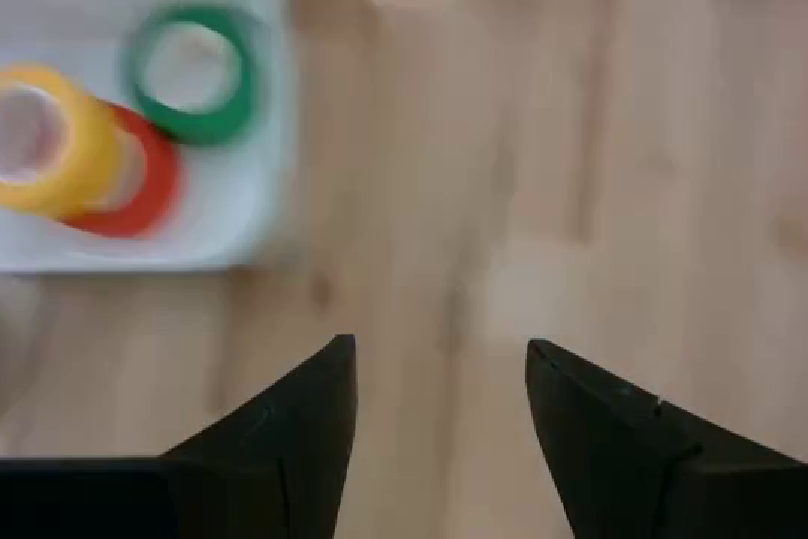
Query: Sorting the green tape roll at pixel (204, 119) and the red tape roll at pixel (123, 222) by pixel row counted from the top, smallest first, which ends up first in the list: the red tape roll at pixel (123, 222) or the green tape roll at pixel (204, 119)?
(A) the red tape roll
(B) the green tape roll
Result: B
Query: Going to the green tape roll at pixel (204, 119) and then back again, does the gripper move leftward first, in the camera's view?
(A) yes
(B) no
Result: A
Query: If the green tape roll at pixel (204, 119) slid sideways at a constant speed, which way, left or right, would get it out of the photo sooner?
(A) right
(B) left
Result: B
